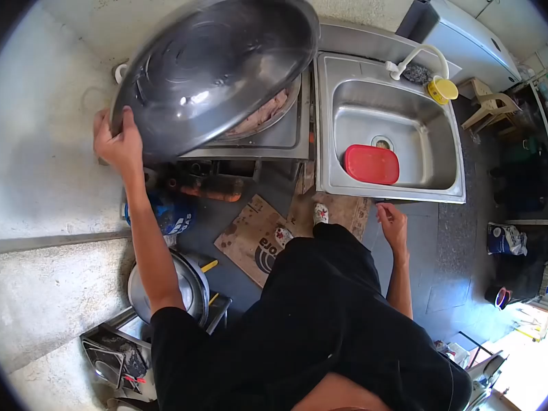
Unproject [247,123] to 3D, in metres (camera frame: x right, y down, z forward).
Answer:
(-0.087, -0.267, 0.649)

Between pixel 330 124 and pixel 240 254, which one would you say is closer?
pixel 330 124

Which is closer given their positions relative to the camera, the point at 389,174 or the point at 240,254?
the point at 389,174

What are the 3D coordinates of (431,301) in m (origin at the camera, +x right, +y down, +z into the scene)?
(1.397, 0.858, 1.336)

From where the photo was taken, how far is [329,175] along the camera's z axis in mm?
606

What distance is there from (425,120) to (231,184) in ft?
3.861

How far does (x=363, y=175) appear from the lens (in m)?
0.740

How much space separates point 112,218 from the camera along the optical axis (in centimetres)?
97.5

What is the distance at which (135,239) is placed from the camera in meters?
0.302

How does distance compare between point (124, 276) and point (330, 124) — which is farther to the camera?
point (124, 276)

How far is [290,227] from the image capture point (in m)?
1.472

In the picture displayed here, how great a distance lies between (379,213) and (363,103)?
525 millimetres

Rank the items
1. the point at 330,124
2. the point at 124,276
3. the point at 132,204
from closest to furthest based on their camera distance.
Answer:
the point at 132,204 < the point at 330,124 < the point at 124,276

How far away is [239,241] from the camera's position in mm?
1493

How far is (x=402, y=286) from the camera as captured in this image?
405mm

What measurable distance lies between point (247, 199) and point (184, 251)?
25.06 inches

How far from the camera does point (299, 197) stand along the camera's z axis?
4.646ft

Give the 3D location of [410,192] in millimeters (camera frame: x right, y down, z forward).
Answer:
(476, -49, 619)

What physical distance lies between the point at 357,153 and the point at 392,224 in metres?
0.390

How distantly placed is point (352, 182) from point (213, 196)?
101.8cm

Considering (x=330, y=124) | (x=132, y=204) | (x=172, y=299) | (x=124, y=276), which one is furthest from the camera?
(x=124, y=276)

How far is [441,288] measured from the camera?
133.6 centimetres

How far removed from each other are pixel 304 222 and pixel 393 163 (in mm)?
762
